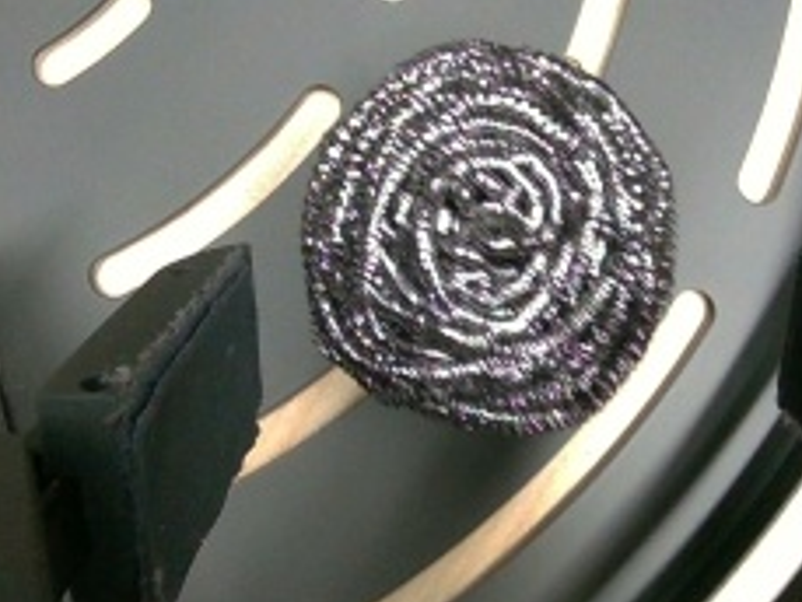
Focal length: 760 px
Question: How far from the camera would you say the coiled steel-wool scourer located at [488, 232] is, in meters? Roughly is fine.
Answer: 0.10 meters

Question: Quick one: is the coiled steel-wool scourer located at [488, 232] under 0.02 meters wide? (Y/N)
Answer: N

